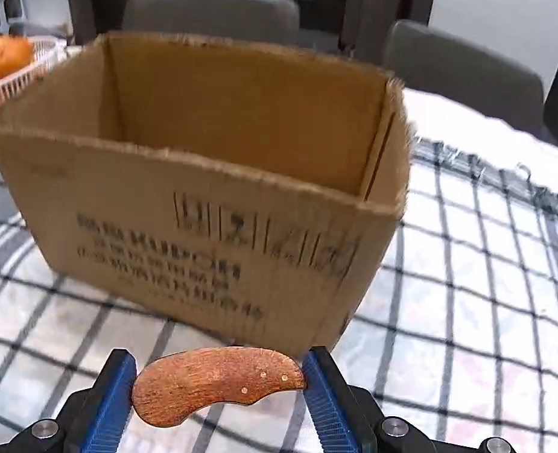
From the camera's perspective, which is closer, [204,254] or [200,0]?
[204,254]

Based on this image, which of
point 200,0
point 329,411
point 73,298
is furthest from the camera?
point 200,0

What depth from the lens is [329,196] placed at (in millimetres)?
136

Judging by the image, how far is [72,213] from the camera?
0.631 ft

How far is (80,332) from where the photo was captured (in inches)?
9.28

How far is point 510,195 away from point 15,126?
53.7 centimetres

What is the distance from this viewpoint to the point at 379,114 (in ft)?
0.83

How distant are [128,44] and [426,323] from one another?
32.9 centimetres

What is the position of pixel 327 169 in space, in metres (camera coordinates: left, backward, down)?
(-0.041, -0.302, -0.047)

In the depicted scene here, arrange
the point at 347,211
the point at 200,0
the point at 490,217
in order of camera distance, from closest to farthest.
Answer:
the point at 347,211
the point at 490,217
the point at 200,0

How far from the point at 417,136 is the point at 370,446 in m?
0.49

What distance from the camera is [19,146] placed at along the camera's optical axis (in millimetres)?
162

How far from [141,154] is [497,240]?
1.227 ft

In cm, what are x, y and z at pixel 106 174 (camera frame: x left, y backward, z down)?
(7.9, -15.9, -2.6)

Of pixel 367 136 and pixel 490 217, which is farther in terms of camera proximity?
pixel 490 217

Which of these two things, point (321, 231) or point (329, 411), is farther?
point (321, 231)

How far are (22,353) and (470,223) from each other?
443 mm

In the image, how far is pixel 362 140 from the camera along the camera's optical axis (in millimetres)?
274

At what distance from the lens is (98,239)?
8.07 inches

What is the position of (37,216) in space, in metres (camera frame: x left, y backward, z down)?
(0.158, -0.209, -0.010)

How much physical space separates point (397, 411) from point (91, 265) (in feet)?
0.78

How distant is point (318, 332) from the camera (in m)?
0.20

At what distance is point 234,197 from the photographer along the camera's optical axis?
0.15 metres
